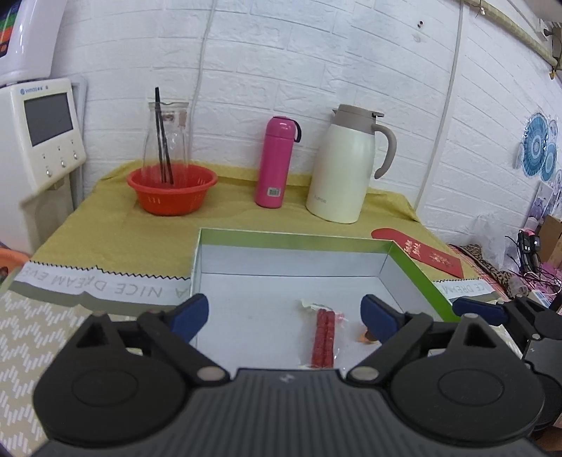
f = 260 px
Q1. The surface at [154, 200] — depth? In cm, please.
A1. 42 cm.

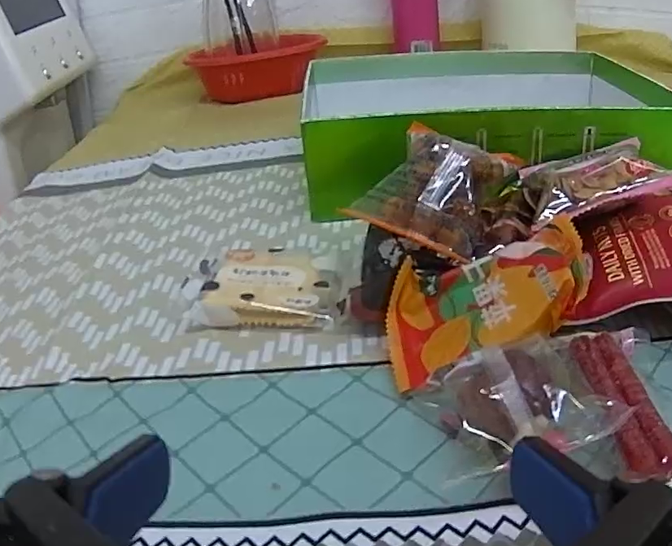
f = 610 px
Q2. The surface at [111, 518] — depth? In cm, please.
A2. 11 cm.

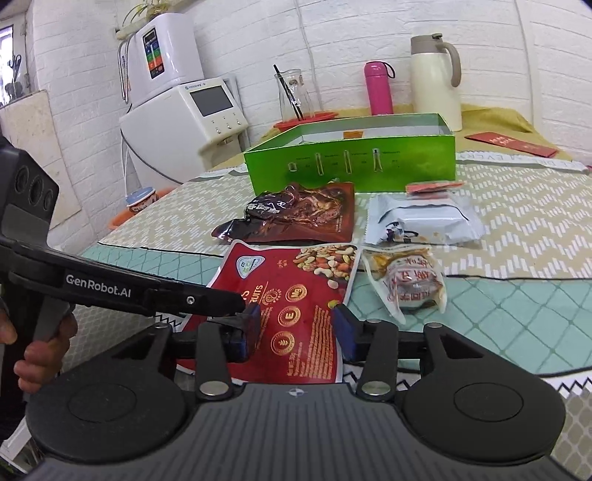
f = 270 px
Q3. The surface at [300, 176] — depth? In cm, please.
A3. 36 cm.

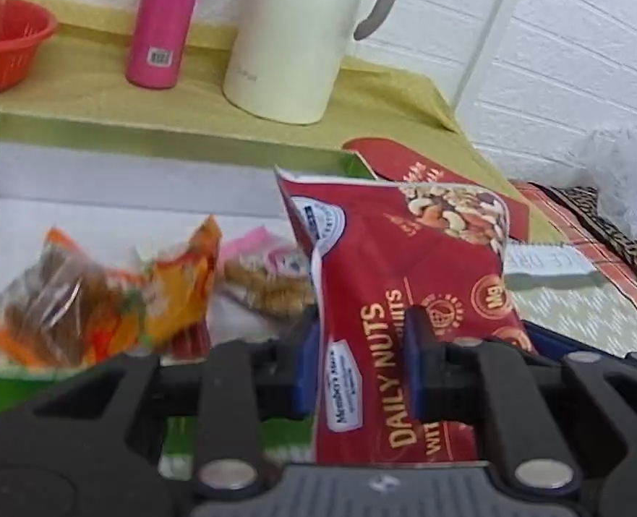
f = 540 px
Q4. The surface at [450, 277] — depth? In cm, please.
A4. 17 cm.

